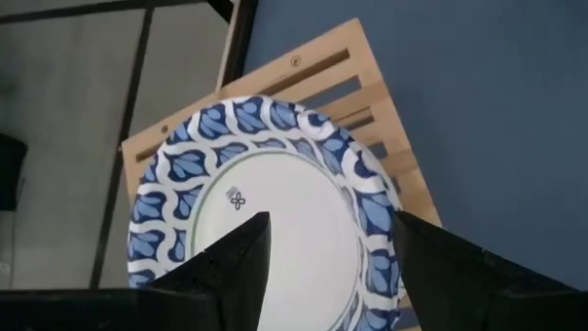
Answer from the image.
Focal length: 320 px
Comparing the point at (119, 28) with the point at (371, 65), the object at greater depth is the point at (119, 28).
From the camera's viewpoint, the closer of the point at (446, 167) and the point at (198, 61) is the point at (446, 167).
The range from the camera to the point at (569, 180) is 303 millimeters.
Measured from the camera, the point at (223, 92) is 273 millimeters away.
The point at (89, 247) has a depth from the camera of 1573 millimeters.
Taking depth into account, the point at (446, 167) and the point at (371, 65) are 183 millimeters apart.
